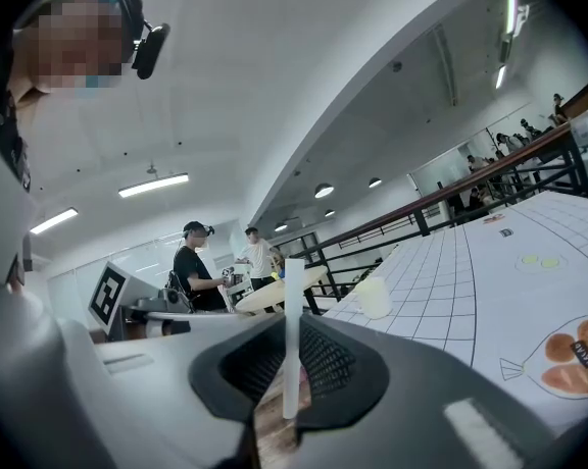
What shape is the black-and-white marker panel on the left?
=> Roughly square
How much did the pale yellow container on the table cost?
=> The photo doesn't show its price, so I can't tell.
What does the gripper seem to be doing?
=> It seems to be holding a thin white stick upright between its fingers, above or near a table.
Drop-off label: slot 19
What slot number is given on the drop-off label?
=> The drop-off label gives slot 19.
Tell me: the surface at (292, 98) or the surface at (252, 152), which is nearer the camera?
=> surface at (292, 98)
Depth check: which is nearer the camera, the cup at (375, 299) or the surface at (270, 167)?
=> cup at (375, 299)
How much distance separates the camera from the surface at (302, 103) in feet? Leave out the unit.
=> 4.8
